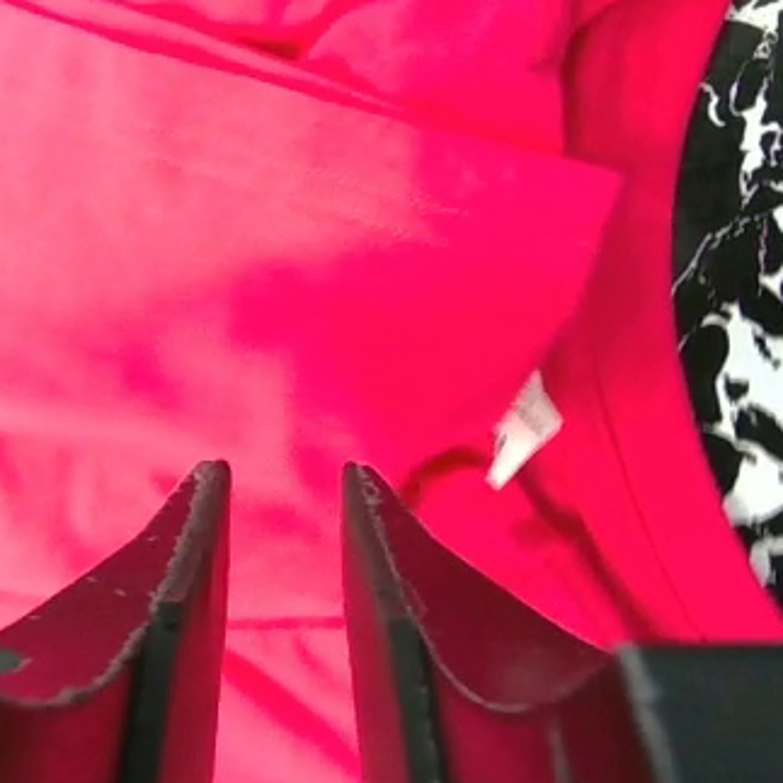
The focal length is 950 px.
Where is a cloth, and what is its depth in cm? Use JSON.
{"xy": [238, 185], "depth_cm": 19.7}
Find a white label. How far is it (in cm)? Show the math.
Pixel: (527, 430)
Edges: (490, 484), (549, 395)
Size in the image = sqrt((549 - 490)^2 + (484 - 395)^2) = 107 px
Real size: about 2.2 cm
Distance from the camera = focal length * real size / size in the image = 950 * 2.2 / 107 = 19.5 cm
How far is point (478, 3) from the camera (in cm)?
17.7
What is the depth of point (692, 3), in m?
0.181
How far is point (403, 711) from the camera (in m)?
0.082
